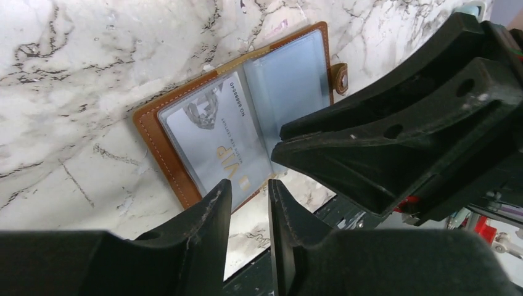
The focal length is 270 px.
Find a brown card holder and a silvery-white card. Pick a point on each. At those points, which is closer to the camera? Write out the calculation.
Brown card holder: at (147, 123), depth ≈ 14.3 cm
Silvery-white card: at (208, 123), depth ≈ 16.7 cm
Comparison: 14.3 < 16.7
Closer: brown card holder
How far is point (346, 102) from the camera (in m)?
0.16
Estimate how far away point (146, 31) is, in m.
0.14
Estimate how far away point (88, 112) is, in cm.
13.0
